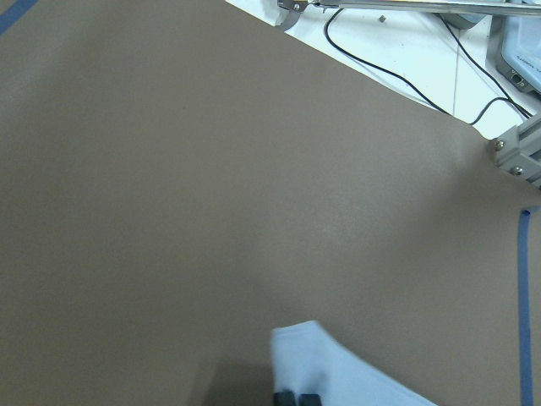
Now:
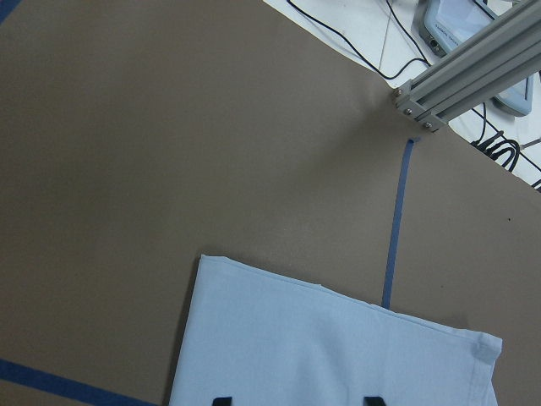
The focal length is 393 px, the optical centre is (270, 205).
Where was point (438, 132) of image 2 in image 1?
out of view
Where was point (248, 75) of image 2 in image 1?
[286, 140]
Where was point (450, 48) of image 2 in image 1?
[539, 83]
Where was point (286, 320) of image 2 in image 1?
out of view
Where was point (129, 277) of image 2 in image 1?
out of view
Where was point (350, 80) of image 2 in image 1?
[429, 134]
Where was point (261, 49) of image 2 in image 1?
[304, 103]
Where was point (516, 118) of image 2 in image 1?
out of view
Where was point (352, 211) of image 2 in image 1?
[457, 332]
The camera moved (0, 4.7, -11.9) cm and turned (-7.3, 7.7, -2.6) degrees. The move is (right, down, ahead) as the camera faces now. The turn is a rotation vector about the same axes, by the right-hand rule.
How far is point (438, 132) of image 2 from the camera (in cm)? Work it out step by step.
In image 1: out of view, so can't triangulate
Estimated depth ≈ 50.1 cm
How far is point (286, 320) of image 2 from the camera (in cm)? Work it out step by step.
In image 1: out of view, so can't triangulate
Estimated depth ≈ 32.6 cm
